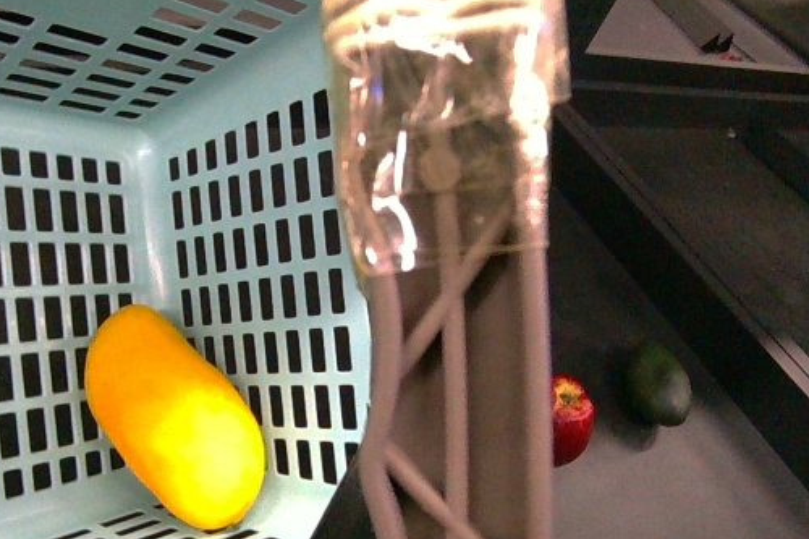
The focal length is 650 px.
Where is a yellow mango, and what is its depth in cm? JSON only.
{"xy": [173, 418], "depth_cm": 27.5}
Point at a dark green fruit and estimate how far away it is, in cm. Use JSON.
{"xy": [657, 387], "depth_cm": 69.0}
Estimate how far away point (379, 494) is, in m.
0.066
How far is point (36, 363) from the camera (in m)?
0.308
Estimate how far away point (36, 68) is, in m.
0.263
